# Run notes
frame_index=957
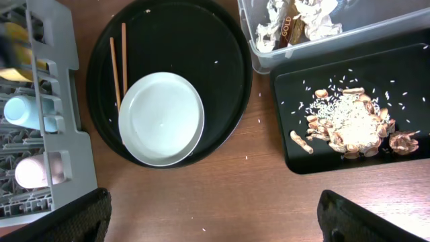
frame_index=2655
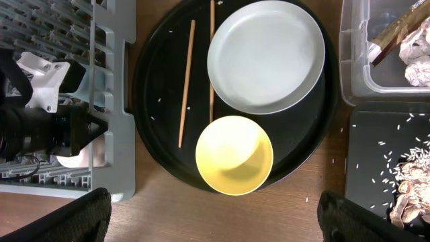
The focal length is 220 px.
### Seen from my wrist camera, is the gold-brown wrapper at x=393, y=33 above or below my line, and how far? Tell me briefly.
Approximately 56 millimeters up.

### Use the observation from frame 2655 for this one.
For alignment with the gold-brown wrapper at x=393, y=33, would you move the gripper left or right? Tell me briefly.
Right, judging by the image.

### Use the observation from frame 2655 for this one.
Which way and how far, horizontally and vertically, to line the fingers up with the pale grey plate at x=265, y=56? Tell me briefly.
Slide 87 millimeters to the right and 16 millimeters up.

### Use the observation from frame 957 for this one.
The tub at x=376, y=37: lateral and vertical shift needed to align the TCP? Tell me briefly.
Needs 267 millimeters to the right and 48 millimeters up to point at the tub at x=376, y=37.

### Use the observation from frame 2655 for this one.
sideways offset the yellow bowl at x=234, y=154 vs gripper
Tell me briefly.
Around 36 millimeters to the right.

